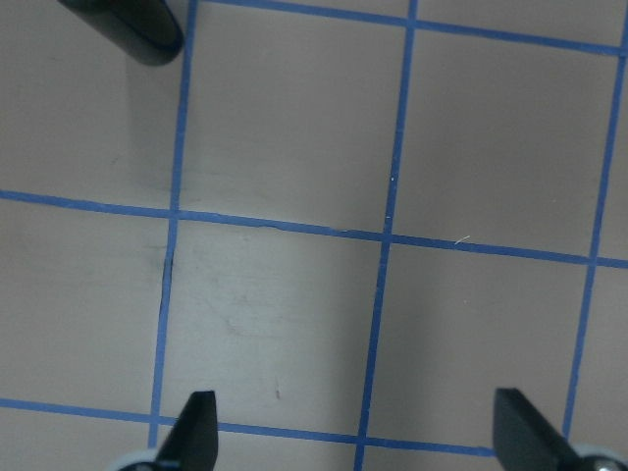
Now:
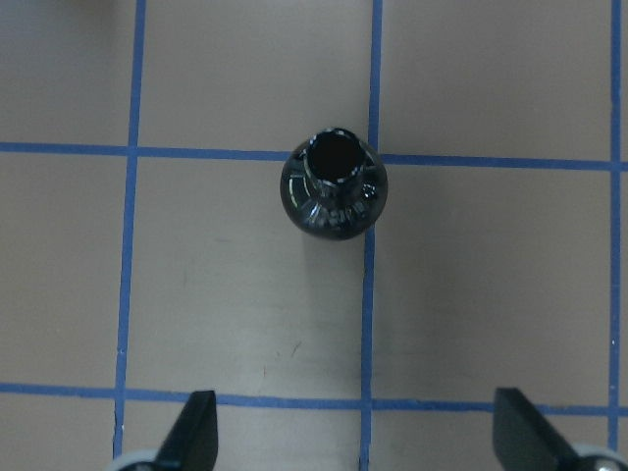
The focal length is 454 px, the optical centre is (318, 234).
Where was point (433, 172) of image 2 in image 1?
out of view
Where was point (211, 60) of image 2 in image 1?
out of view
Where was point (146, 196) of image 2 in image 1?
out of view
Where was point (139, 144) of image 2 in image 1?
out of view
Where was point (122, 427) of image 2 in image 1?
out of view
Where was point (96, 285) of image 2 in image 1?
out of view
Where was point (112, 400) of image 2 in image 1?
out of view
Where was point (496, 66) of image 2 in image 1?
out of view
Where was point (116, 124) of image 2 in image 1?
out of view
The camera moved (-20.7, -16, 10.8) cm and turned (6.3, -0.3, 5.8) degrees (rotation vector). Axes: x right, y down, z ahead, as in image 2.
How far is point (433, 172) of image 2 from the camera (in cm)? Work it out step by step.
In image 1: out of view, so can't triangulate
Estimated depth ≈ 41.5 cm
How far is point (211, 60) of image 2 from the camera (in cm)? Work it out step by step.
In image 1: out of view, so can't triangulate
Estimated depth ≈ 41.7 cm
